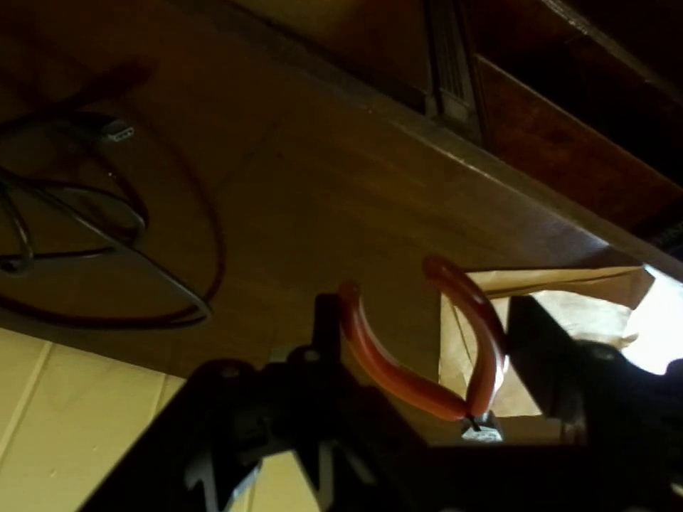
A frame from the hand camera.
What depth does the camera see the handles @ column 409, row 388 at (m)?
0.167 m
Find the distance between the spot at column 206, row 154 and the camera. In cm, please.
22.5 cm
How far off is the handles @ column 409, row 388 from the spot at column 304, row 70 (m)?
0.118 m
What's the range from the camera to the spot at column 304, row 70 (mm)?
190 mm
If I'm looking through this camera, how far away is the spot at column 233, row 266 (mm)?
284 mm
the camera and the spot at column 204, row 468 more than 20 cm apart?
no
